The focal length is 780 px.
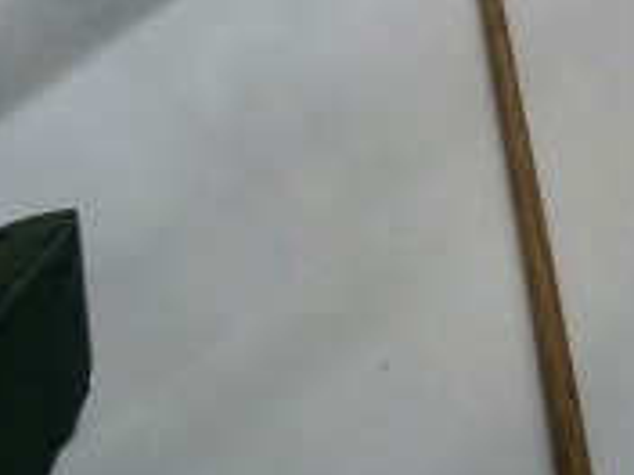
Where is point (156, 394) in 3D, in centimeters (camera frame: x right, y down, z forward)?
(-3.5, 3.4, 17.1)

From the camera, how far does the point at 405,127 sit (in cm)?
19.1

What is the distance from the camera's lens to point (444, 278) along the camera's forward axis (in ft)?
0.607

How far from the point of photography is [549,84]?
0.654 feet

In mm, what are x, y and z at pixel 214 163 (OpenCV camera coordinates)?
(-24, -17, 183)

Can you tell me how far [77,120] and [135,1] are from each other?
0.033m

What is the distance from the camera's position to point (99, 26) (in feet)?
0.608

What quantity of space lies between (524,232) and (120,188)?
0.315 feet

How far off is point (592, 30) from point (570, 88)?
0.018m

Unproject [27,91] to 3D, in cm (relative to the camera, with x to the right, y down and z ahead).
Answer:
(-6.7, -3.4, 18.0)

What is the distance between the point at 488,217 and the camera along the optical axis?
19.0 centimetres

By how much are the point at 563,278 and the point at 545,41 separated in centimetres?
6.2

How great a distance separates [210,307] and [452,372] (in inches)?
2.24

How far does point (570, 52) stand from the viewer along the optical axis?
202 millimetres

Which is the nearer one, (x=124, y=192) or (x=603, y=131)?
(x=124, y=192)

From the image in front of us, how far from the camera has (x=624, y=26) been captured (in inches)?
8.11

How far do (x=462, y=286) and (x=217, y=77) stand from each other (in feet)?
0.252

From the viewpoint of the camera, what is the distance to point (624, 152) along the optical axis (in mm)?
198

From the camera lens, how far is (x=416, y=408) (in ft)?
0.584
